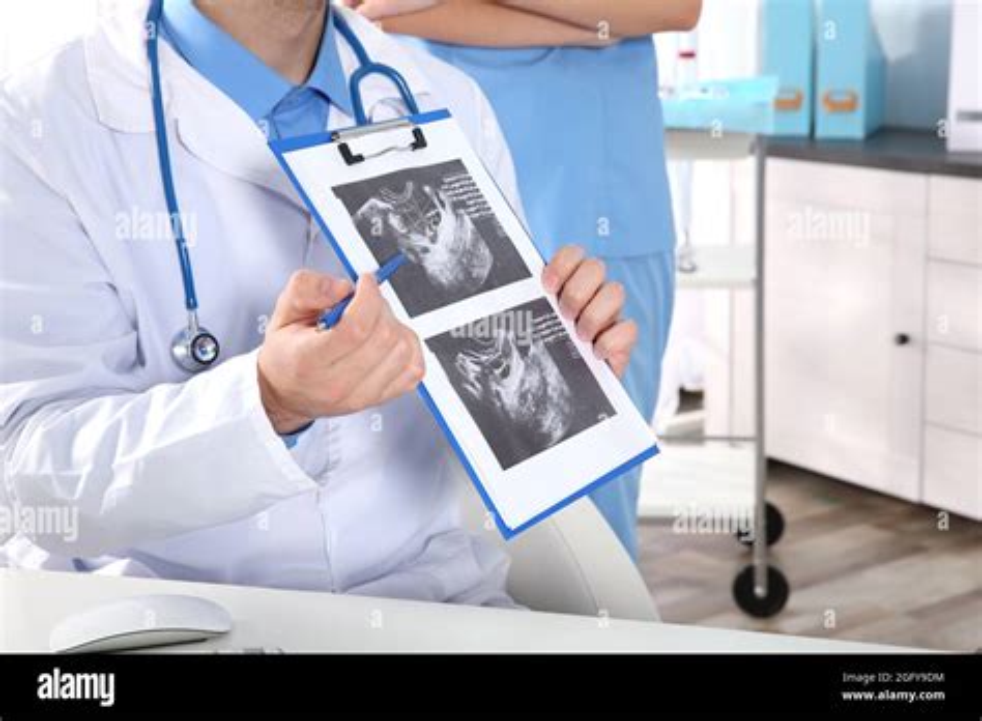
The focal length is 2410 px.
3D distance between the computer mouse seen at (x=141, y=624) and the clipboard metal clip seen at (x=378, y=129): 0.4m.
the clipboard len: 0.3m.
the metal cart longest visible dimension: 0.7m.
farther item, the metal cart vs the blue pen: The metal cart.
